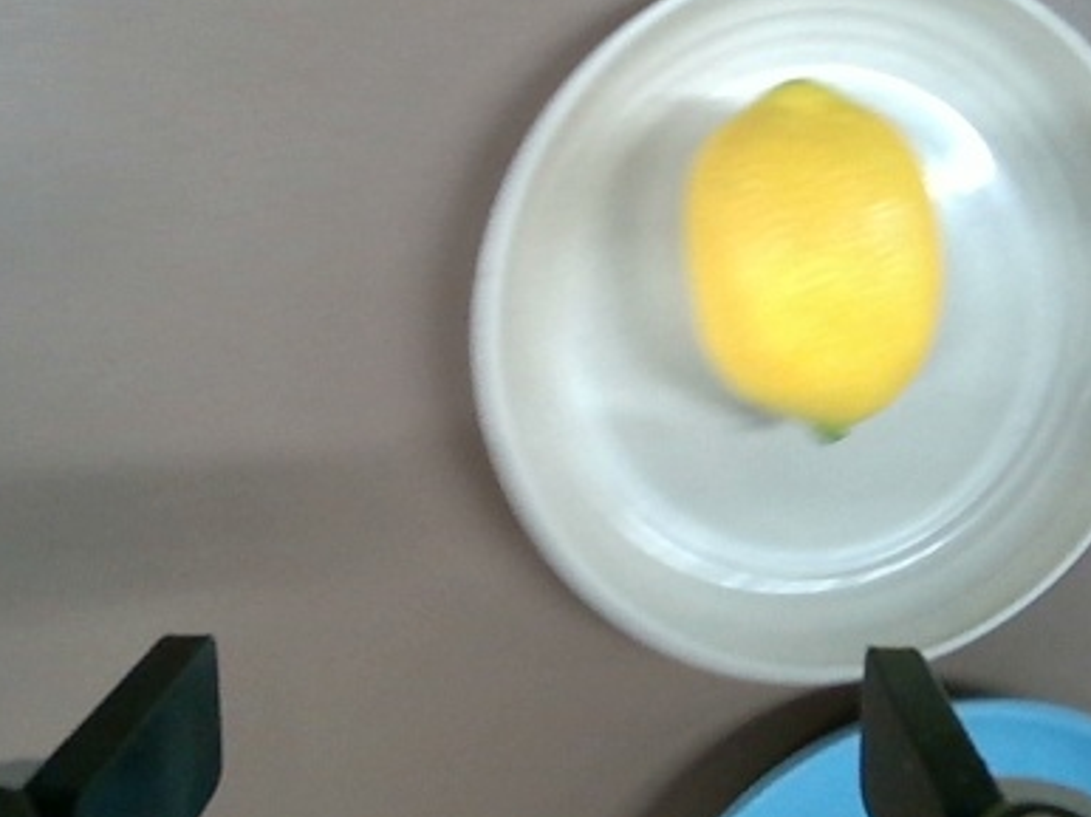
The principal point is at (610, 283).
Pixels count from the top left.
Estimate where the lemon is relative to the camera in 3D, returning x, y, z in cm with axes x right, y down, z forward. (4.6, -0.6, 24.5)
